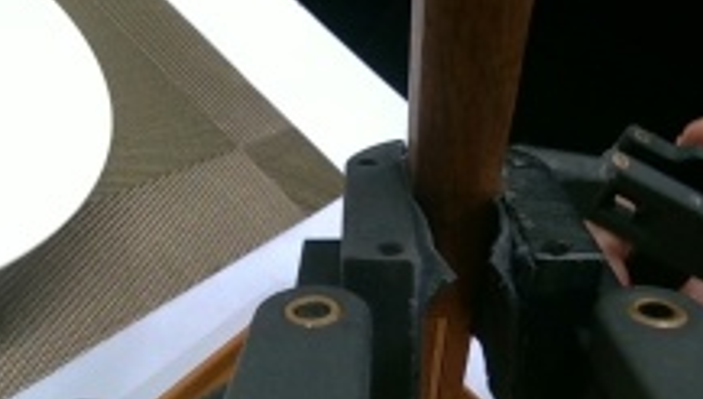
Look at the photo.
Between the surface at x=341, y=118 and the surface at x=312, y=183, the one that lies farther from the camera is the surface at x=341, y=118.
